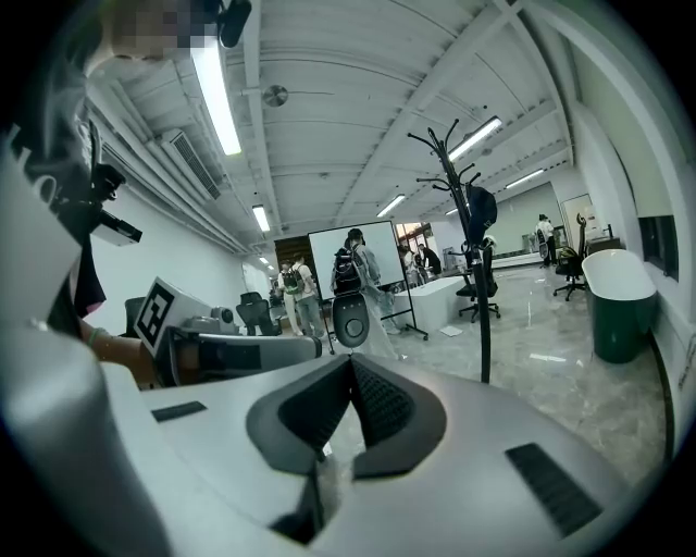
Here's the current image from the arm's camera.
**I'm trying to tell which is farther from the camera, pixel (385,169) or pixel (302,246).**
Between pixel (385,169) and pixel (302,246), the object deeper in the scene is pixel (302,246).

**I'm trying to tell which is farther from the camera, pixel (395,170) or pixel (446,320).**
Between pixel (395,170) and pixel (446,320), the object deeper in the scene is pixel (395,170).

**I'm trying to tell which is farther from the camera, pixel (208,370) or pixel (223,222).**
Between pixel (208,370) and pixel (223,222), the object deeper in the scene is pixel (223,222).

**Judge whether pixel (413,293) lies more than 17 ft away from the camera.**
No.

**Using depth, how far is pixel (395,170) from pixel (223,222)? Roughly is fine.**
Measured in 3D, the distance from pixel (395,170) to pixel (223,222) is 13 ft.

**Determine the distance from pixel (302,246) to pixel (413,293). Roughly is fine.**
The 3D distance between pixel (302,246) and pixel (413,293) comes to 12 ft.

